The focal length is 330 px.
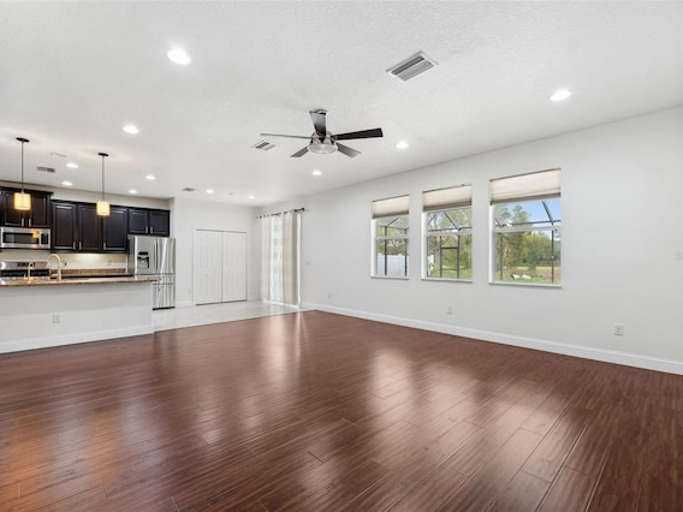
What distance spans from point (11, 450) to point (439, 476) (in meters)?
2.72

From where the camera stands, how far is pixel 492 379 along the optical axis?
137 inches

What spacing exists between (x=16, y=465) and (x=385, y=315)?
5.40m

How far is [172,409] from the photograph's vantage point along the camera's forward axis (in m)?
2.72

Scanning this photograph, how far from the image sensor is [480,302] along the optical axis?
17.0 feet

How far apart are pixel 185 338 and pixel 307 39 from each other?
451 centimetres

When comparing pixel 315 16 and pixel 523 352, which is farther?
pixel 523 352

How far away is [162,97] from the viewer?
3.27 meters

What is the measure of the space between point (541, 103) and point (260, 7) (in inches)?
116

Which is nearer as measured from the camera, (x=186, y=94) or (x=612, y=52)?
(x=612, y=52)

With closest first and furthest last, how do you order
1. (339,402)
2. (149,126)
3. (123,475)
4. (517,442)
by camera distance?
(123,475) < (517,442) < (339,402) < (149,126)

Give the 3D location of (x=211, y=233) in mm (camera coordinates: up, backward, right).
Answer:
(623, -9219, -3660)

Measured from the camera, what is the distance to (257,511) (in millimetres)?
1645

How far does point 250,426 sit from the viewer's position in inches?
97.6

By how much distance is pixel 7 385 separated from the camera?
3.18 metres

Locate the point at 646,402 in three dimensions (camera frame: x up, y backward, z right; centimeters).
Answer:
(-127, -298, 265)

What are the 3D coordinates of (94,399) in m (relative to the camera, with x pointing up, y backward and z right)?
(-1.27, -2.89, -2.19)

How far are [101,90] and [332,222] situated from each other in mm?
5126

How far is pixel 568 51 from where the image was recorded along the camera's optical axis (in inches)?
103

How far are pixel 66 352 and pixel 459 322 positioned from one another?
566cm

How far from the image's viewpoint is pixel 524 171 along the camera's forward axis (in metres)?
4.72

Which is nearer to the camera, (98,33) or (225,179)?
(98,33)

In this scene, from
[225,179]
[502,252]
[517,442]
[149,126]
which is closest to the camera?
[517,442]
